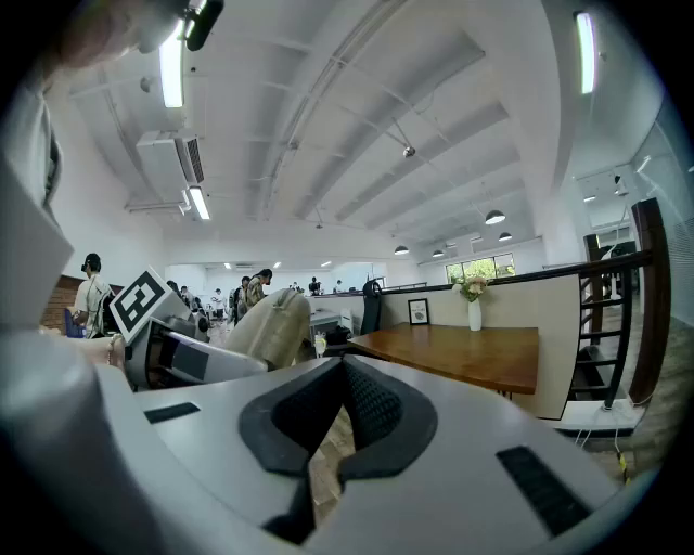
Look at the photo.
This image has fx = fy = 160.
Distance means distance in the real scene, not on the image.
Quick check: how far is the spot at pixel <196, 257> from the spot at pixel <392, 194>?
5847 millimeters
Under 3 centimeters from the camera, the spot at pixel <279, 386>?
no
